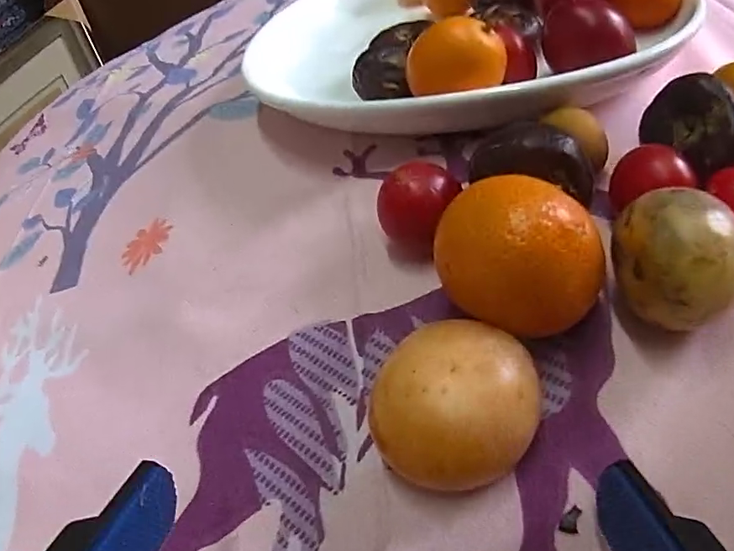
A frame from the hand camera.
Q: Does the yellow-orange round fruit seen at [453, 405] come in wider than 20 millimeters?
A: yes
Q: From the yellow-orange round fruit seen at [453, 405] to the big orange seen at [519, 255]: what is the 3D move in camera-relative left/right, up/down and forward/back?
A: right by 17 millimeters, up by 35 millimeters, forward by 8 millimeters
